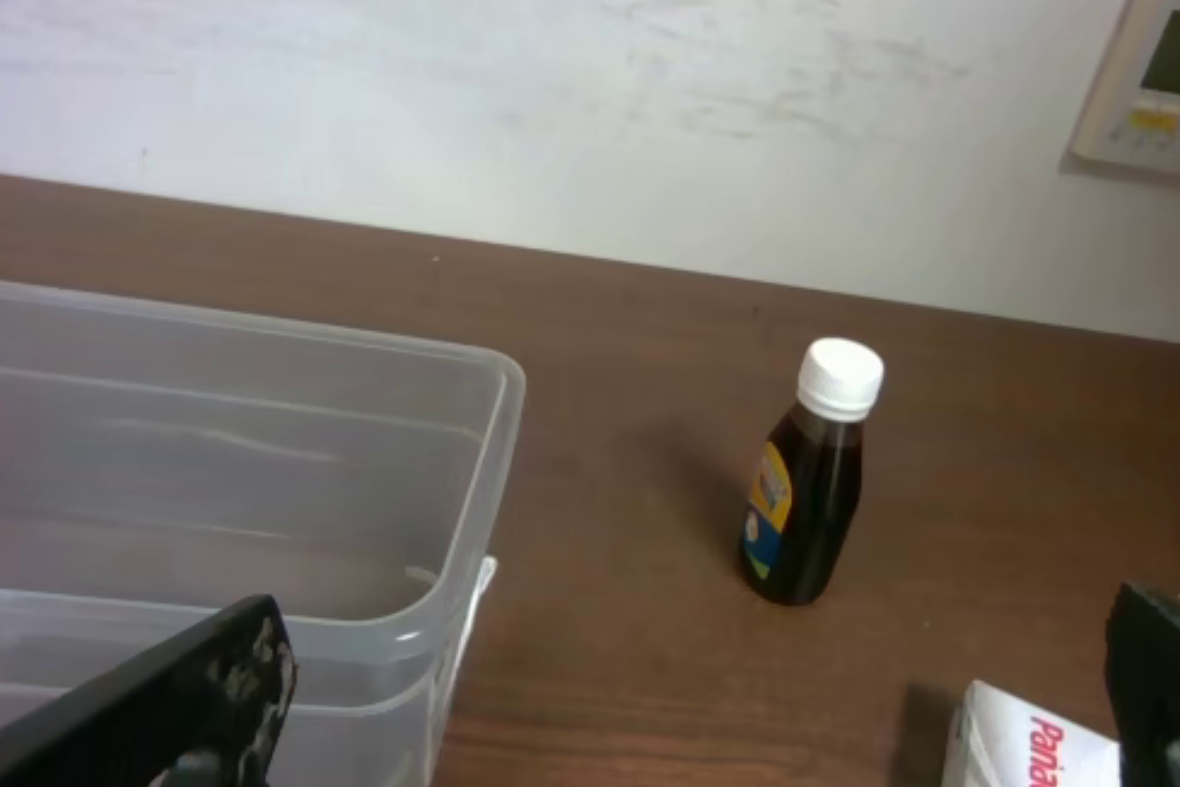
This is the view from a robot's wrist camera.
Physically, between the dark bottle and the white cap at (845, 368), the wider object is the dark bottle.
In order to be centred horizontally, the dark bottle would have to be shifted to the left.
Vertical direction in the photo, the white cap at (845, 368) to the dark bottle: down.
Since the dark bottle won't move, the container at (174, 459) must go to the right in the image to meet it.
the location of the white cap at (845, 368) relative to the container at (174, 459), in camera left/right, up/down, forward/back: 0.255 m right, 0.035 m up and 0.002 m back
